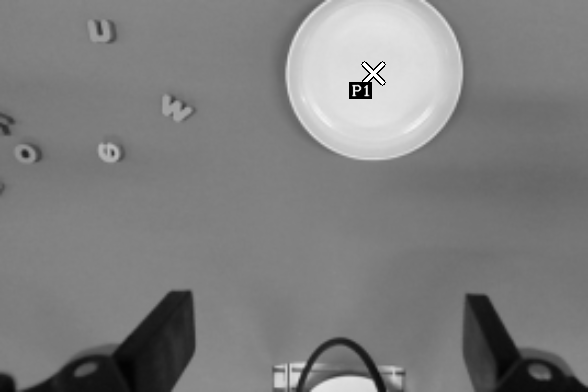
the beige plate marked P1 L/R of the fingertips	Right.
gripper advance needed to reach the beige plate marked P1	386 mm.
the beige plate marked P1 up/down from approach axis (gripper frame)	89 mm up.
